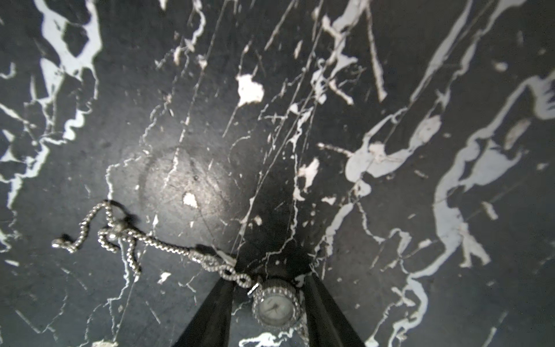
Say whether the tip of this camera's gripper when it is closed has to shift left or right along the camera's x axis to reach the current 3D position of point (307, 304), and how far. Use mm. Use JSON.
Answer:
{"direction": "right", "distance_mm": 17}

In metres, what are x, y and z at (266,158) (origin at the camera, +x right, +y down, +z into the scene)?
(-0.002, -0.007, 0.082)

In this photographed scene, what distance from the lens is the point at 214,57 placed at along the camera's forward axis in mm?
73

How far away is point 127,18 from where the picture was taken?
71 mm

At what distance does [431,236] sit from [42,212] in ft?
0.594

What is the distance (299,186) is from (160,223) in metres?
0.066

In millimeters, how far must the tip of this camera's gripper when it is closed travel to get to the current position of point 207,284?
33

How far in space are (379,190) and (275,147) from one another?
0.048 meters

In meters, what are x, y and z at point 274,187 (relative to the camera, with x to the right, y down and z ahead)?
(0.002, 0.005, 0.085)

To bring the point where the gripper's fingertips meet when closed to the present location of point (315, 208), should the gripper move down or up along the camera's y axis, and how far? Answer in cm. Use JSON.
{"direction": "up", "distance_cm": 3.7}

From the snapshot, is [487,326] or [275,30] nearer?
[275,30]

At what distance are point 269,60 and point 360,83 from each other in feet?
0.117

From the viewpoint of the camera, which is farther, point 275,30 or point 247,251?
point 247,251

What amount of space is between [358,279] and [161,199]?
100mm

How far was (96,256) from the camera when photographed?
0.314 feet

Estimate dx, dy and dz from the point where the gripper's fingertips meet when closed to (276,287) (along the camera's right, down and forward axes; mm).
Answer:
(2, -1, -4)

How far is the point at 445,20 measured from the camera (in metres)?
0.069

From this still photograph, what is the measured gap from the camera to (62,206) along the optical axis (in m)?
0.090

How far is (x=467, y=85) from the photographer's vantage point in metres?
0.074

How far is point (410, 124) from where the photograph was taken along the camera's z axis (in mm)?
77

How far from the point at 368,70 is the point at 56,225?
15.2 centimetres

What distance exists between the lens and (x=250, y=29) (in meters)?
0.071

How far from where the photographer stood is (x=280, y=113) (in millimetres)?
77

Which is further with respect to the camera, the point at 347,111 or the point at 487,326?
the point at 487,326

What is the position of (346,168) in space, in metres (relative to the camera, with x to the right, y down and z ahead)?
(0.032, -0.003, 0.082)
